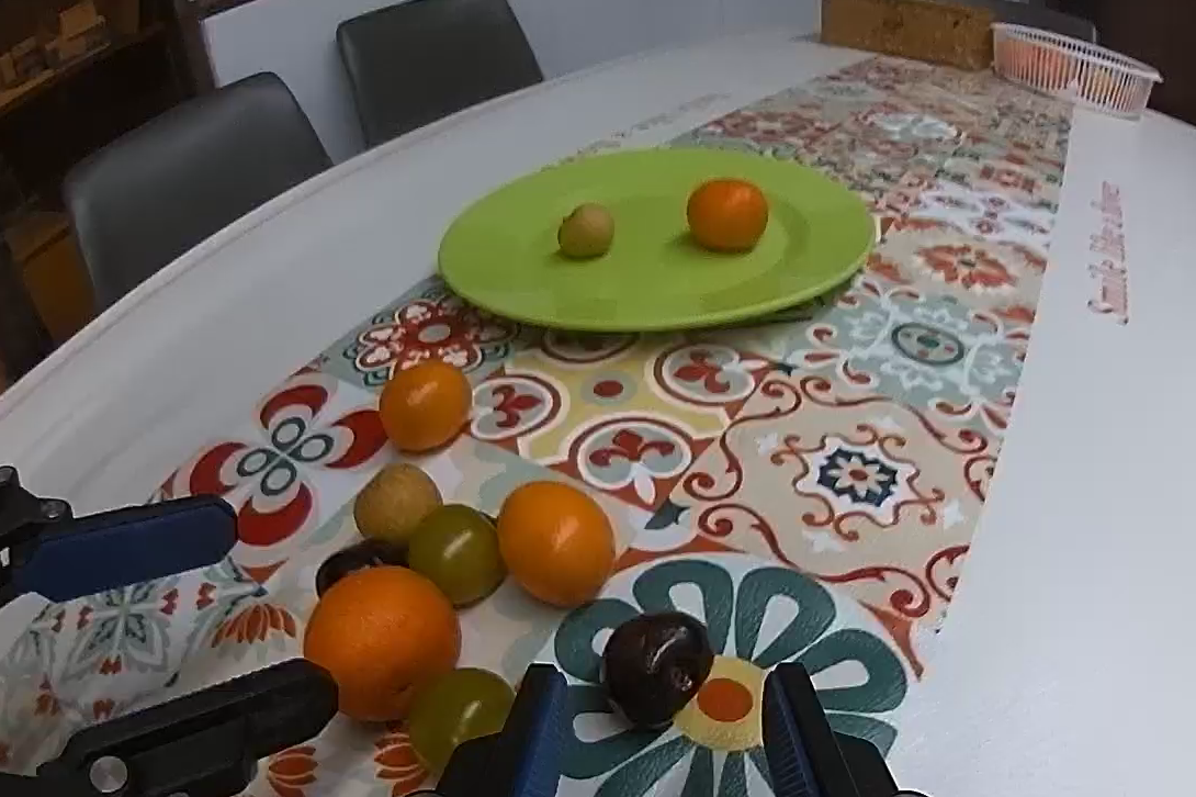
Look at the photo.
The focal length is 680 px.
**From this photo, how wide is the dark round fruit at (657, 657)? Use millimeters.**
27

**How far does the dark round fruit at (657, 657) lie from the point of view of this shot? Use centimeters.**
15.0

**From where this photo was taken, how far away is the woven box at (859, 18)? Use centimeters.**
78.8

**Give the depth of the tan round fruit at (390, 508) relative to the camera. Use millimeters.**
186

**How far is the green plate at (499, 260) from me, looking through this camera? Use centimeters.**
31.6

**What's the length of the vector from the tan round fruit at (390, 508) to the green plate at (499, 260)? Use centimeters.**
17.8

